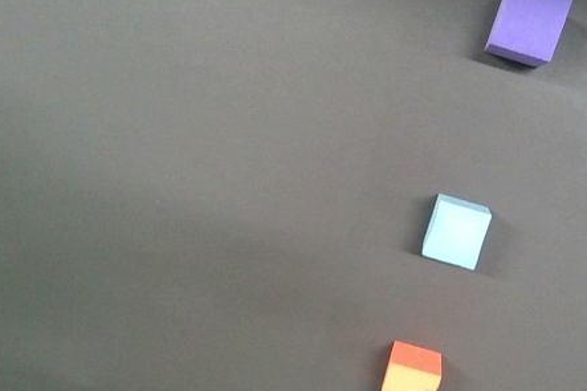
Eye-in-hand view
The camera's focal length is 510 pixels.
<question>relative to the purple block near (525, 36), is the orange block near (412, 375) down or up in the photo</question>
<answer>Down</answer>
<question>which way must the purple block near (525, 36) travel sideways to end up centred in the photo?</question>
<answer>Left</answer>
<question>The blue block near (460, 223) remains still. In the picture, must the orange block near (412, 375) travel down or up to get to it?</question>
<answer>Up</answer>
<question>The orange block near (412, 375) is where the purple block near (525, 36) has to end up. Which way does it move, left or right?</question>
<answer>Left</answer>
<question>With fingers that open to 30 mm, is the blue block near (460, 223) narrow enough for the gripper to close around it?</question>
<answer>Nope</answer>
